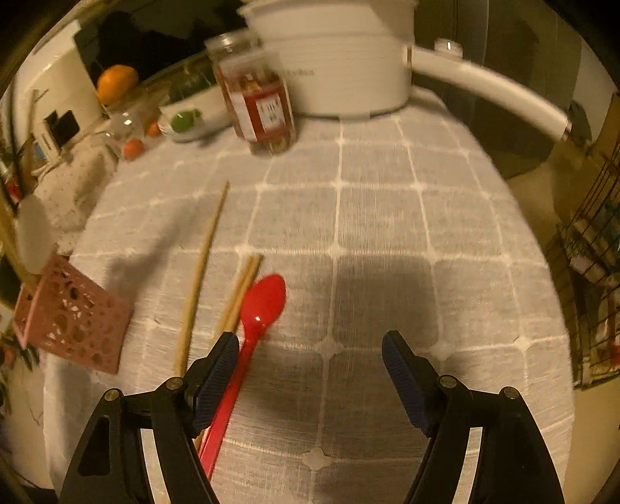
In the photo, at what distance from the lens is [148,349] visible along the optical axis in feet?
0.491

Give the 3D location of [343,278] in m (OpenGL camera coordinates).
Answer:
(0.021, -0.004, -0.159)

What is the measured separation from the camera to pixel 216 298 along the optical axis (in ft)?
0.540

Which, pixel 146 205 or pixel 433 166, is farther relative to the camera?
pixel 146 205

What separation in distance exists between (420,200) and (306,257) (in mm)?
109

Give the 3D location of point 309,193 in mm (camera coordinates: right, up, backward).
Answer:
(-2, 69, -200)

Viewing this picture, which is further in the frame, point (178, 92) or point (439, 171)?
point (178, 92)

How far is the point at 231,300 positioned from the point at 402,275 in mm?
118

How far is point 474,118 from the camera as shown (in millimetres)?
298

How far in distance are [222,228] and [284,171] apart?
0.269ft

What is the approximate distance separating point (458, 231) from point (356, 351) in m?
0.124

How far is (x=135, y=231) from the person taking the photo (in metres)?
0.214

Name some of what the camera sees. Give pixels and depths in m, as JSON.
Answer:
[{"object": "spice jar", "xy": [258, 93], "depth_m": 0.168}, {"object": "red spoon", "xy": [254, 322], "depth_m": 0.148}, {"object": "single chopstick", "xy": [202, 268], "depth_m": 0.176}]

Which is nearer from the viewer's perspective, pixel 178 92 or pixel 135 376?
pixel 135 376

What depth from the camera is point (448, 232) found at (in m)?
0.163

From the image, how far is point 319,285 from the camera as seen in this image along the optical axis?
15.9cm

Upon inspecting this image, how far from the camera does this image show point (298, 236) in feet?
0.591

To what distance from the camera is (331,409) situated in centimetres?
12.1
